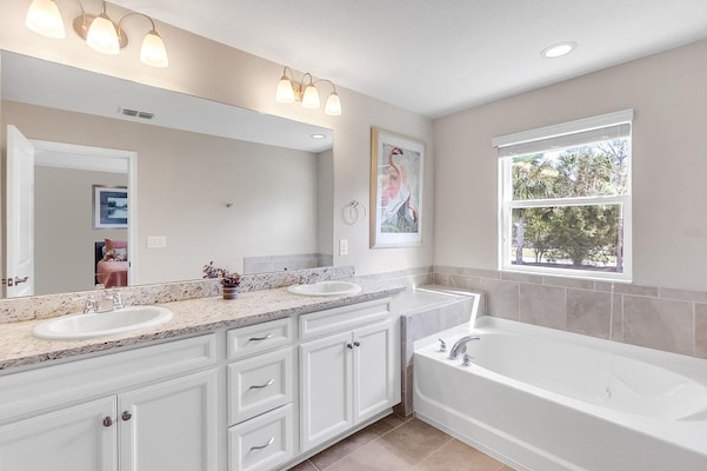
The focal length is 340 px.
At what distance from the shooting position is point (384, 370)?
2.16m

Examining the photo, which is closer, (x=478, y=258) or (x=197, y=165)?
(x=197, y=165)

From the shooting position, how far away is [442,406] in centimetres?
217

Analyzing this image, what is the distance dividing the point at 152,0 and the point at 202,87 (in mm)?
428

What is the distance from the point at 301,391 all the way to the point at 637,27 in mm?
2622

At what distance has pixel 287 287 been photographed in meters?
2.21

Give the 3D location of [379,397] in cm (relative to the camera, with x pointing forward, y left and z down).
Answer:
(213, -16, 101)

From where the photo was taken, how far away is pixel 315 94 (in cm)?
221

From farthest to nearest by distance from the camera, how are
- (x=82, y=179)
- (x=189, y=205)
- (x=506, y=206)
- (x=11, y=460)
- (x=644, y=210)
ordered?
1. (x=506, y=206)
2. (x=644, y=210)
3. (x=189, y=205)
4. (x=82, y=179)
5. (x=11, y=460)

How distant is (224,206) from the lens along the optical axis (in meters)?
1.99

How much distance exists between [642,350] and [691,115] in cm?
146

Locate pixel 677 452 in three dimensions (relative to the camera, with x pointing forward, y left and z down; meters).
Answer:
(1.37, -1.28, 0.86)

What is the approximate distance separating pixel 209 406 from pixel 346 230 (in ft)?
5.00

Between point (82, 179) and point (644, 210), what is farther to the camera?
point (644, 210)

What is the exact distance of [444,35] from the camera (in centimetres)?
191

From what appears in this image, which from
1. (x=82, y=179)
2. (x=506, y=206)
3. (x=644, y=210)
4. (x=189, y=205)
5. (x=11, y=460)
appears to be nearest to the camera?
(x=11, y=460)

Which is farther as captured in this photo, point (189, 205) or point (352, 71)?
point (352, 71)

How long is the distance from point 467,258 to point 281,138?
196 centimetres

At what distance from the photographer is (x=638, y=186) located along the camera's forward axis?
2.21 metres

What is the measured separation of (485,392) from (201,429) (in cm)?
149

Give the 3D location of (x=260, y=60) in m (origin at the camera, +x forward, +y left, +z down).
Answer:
(2.12, 0.59, -1.10)

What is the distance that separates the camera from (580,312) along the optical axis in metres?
2.46

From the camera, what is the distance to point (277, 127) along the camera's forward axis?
2219mm
